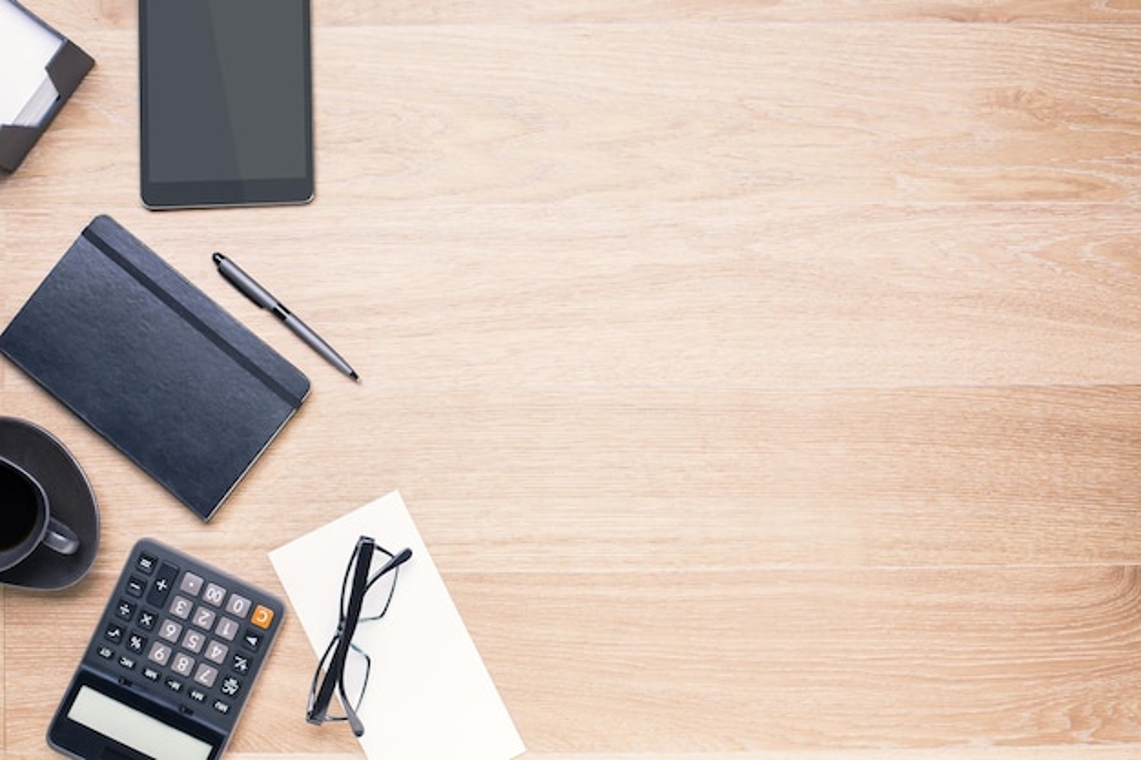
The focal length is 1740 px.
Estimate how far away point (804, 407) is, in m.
1.310
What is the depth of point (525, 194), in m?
1.307
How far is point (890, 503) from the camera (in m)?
1.313
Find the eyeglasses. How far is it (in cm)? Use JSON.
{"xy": [341, 647], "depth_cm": 127.7}
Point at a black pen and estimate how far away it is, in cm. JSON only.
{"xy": [279, 312], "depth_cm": 129.0}
